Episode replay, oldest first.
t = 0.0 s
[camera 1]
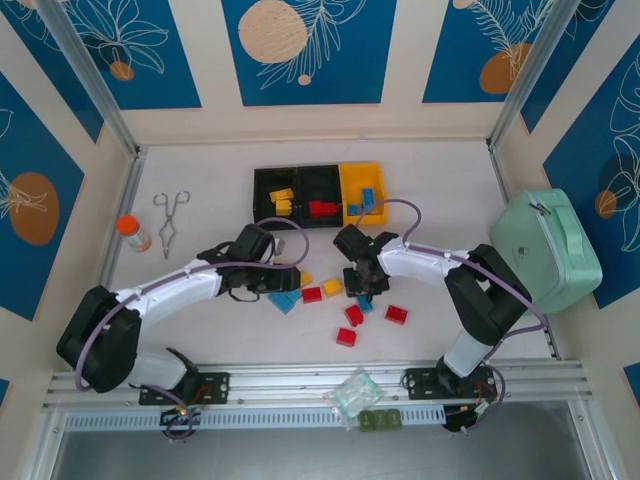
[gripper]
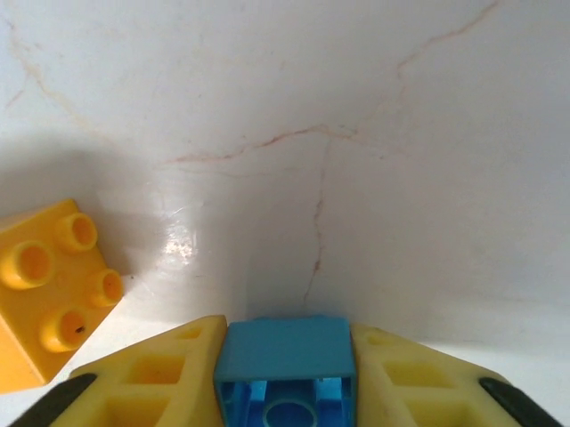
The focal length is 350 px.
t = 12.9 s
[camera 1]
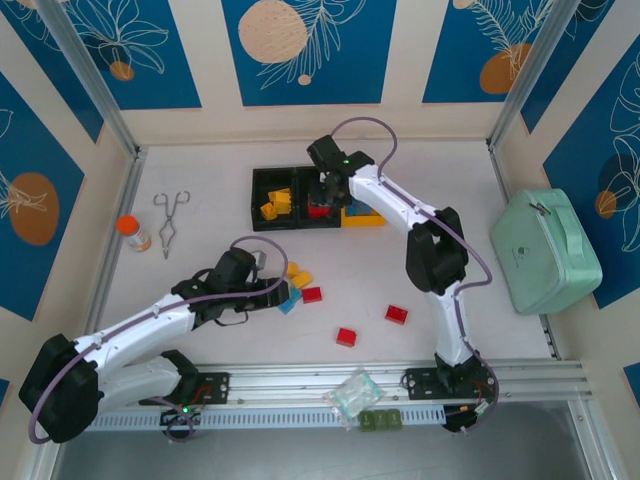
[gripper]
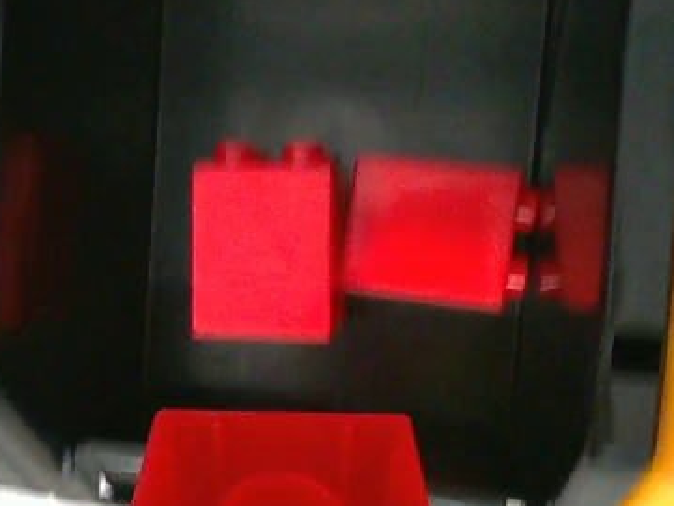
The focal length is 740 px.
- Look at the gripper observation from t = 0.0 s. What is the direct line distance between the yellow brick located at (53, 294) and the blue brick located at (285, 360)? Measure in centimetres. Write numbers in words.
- Five centimetres
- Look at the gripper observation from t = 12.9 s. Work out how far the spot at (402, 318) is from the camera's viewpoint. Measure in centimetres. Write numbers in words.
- Nineteen centimetres
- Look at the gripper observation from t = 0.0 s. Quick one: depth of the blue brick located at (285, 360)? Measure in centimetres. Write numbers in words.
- Eight centimetres
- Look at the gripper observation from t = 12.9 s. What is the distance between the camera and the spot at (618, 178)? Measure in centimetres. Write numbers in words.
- Eleven centimetres
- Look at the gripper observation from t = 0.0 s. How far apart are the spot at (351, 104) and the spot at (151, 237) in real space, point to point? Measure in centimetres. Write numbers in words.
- Six centimetres
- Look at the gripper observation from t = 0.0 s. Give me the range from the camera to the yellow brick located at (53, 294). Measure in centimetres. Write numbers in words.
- Eight centimetres
